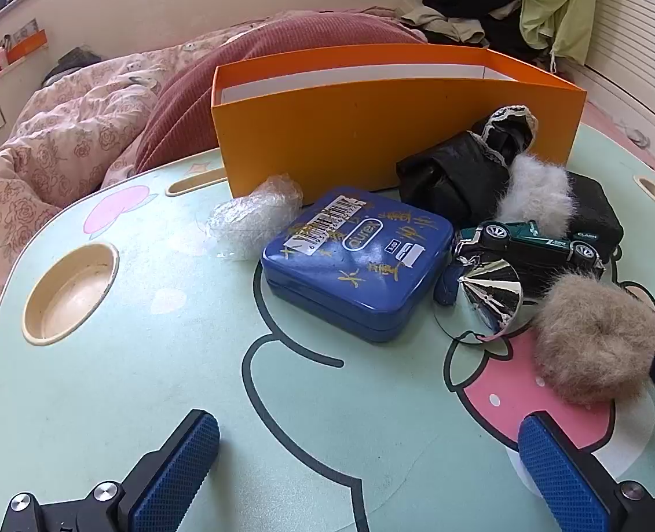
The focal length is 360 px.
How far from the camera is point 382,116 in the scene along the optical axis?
0.164m

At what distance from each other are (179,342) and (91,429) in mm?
55

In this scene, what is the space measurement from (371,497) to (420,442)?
2.4 centimetres

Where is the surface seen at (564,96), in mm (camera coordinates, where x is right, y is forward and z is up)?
(147, 175, 117)

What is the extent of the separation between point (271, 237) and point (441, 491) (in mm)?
120

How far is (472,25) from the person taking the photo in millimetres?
968

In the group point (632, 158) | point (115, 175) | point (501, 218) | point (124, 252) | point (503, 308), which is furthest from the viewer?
point (115, 175)

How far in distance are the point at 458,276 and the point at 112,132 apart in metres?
0.530

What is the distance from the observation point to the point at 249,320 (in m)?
0.143

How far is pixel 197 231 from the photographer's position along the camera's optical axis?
0.191 metres

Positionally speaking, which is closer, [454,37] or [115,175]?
[115,175]

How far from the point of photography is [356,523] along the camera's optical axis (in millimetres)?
85

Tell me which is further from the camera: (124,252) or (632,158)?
(632,158)

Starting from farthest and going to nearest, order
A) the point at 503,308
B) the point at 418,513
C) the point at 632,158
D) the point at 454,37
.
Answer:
the point at 454,37 → the point at 632,158 → the point at 503,308 → the point at 418,513

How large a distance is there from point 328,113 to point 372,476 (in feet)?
0.493

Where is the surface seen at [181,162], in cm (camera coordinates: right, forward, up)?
(-11.8, 26.2, 8.5)

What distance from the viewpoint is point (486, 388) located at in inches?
4.41

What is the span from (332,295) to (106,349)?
0.108 m

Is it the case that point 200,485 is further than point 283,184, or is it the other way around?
point 283,184

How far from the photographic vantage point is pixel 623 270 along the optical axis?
0.488 ft

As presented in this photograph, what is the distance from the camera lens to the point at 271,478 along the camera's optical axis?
97 millimetres

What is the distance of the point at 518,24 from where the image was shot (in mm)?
860

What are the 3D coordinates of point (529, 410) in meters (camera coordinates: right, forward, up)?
(0.071, 0.103, -0.050)
